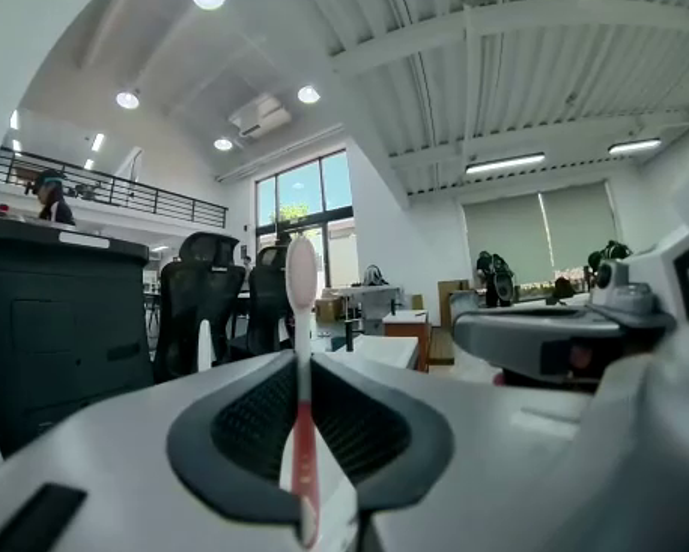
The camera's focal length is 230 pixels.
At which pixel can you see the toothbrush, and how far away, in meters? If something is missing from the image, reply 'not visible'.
column 303, row 276, 0.10 m

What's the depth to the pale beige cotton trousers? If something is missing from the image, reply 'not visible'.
not visible

